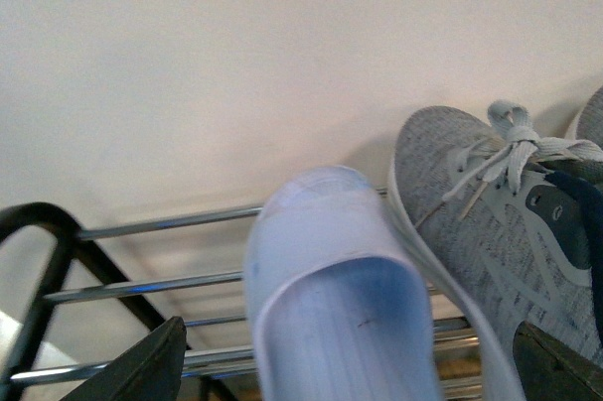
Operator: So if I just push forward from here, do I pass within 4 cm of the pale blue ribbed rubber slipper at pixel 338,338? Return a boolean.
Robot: False
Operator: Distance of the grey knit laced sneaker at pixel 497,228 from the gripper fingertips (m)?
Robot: Distance is 0.117 m.
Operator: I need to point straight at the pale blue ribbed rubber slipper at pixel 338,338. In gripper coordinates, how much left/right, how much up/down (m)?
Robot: It's 0.003 m to the right and 0.087 m down in the gripper's frame.
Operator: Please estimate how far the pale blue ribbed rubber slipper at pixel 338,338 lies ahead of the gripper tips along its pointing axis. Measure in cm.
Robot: Still 8.8 cm.
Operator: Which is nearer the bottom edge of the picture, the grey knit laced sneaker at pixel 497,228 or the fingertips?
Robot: The fingertips are closer to the bottom edge than the grey knit laced sneaker at pixel 497,228.
